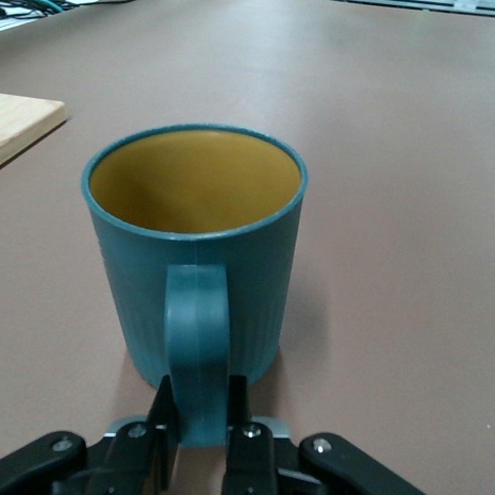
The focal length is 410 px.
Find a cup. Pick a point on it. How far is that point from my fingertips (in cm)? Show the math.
Where the fingertips would meet: at (204, 400), depth ≈ 16.4 cm
Cup: at (195, 204), depth ≈ 19.0 cm
Forward = object depth − fingertip depth = 19.0 − 16.4 = 2.6 cm
Right of the fingertips ≈ -0.6 cm
Down from the fingertips ≈ -8.0 cm
Distance = √(forward² + right² + down²) = √(2.6² + (-0.6)² + (-8.0)²) = 8.4 cm
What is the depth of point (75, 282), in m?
0.230
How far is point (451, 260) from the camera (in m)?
0.262
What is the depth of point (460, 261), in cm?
26.2
